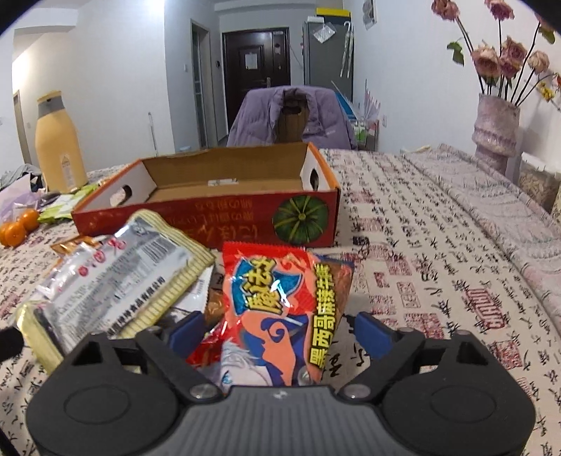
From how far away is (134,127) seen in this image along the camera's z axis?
92.85 inches

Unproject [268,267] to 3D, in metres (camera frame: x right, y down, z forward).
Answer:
(-0.009, 0.010, 0.181)

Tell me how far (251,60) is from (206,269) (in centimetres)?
487.9

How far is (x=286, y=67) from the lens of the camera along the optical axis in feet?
12.338

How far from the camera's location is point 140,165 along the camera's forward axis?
423 mm

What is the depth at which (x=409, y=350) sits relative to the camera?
72 millimetres

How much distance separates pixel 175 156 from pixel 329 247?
33.7cm

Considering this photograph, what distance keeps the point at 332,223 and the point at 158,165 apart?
0.361 metres

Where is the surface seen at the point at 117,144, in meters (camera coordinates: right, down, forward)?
(-1.939, -1.285, 2.451)

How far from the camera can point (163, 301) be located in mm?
182

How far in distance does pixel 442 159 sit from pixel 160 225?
2.355 ft

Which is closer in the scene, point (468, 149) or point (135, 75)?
point (468, 149)

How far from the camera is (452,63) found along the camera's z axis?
0.679 metres

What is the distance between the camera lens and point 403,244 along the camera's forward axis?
29.5cm

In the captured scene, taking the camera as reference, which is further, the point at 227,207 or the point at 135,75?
the point at 135,75

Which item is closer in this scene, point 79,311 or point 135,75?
point 79,311

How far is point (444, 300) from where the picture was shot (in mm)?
217

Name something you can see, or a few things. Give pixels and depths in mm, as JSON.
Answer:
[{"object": "red snack packet", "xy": [281, 298], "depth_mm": 163}, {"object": "silver-and-gold striped packet", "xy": [119, 277], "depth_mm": 168}]
